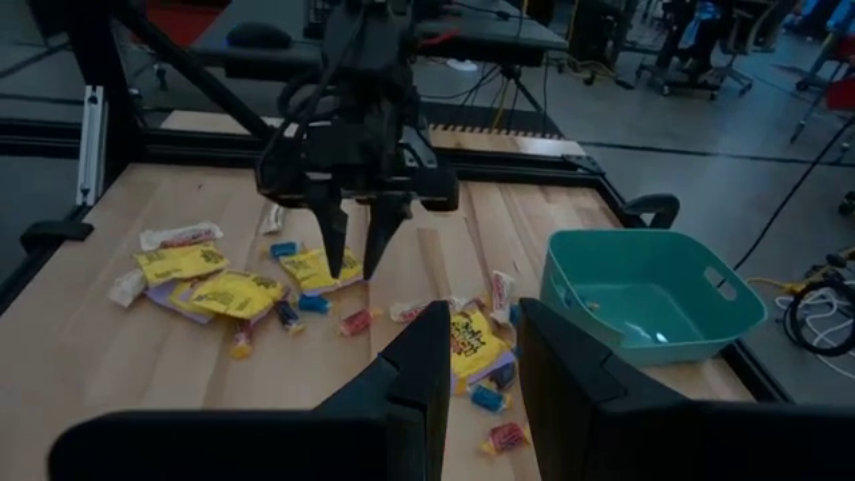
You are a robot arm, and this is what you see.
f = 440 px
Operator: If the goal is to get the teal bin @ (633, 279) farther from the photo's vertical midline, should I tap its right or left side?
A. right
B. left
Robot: B
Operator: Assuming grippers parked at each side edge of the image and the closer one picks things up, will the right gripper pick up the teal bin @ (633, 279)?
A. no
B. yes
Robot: B
